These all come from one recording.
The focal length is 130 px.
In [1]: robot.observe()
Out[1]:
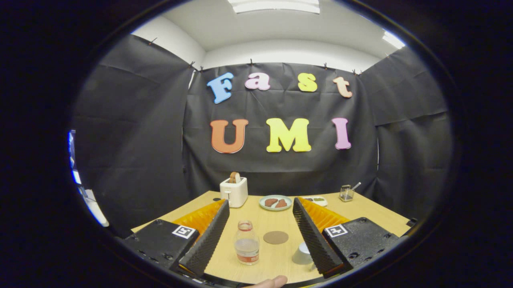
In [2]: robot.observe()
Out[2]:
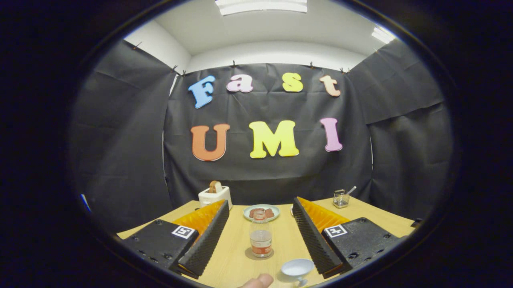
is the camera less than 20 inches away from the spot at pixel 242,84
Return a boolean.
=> false
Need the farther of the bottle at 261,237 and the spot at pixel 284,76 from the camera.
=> spot at pixel 284,76
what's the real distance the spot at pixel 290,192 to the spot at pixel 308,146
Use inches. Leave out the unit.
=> 15.9
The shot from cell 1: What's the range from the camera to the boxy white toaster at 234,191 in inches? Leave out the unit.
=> 25.8
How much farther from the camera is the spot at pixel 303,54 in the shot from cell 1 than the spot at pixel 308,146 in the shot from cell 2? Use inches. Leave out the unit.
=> 7.6
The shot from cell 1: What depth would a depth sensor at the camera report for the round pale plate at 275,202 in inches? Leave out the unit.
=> 27.9
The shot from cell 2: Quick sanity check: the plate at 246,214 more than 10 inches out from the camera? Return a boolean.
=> true
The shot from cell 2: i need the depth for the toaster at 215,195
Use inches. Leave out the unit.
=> 22.6
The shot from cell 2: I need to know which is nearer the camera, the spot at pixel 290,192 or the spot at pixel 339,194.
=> spot at pixel 339,194
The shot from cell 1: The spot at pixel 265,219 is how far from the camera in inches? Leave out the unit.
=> 19.8
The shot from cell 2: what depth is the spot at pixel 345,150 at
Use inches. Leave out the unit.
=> 35.3
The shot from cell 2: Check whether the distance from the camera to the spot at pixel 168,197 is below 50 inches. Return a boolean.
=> true
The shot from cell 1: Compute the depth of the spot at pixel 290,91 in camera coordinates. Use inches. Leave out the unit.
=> 40.1
